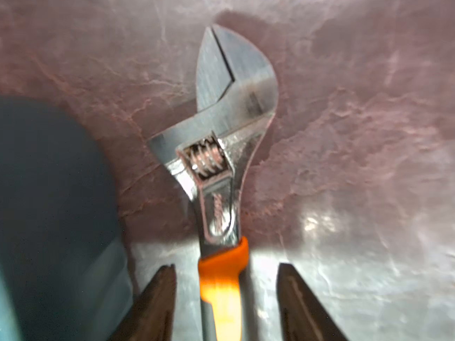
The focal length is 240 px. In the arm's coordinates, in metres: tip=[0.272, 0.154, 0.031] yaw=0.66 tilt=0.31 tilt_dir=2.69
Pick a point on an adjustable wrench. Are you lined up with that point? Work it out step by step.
Adjustable wrench: at (219, 143)
Spot straight below the gripper: (227, 268)
Gap right in the image ≈ -0.004 m
Gap up in the image ≈ 0.051 m
Image right, in the arm's axes = (cos(yaw), sin(yaw)) = (cos(0.66), sin(0.66)) = (0.790, 0.613)
Image up, in the arm's axes = (-sin(yaw), cos(yaw)) = (-0.613, 0.790)
Move = gap right × image right + gap up × image up = -0.004 × (0.790, 0.613) + 0.051 × (-0.613, 0.790) = (-0.034, 0.038) m
Goal = tip + move = (0.272, 0.154) + (-0.034, 0.038) = (0.238, 0.192) m
Distance to move = √((-0.034)² + 0.038²) = 0.051 m
Lined up (within 0.02 m)? 0.051 ≥ 0.02, so no
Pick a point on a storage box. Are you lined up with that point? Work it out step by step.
Storage box: at (37, 176)
Spot straight below the gripper: (227, 268)
Gap right in the image ≈ -0.051 m
Gap up in the image ≈ 0.047 m
Image right, in the arm's axes = (cos(yaw), sin(yaw)) = (cos(0.66), sin(0.66)) = (0.790, 0.613)
Image up, in the arm's axes = (-sin(yaw), cos(yaw)) = (-0.613, 0.790)
Move = gap right × image right + gap up × image up = -0.051 × (0.790, 0.613) + 0.047 × (-0.613, 0.790) = (-0.069, 0.006) m
Goal = tip + move = (0.272, 0.154) + (-0.069, 0.006) = (0.203, 0.160) m
Distance to move = √((-0.069)² + 0.006²) = 0.069 m
Lined up (within 0.02 m)? 0.069 ≥ 0.02, so no
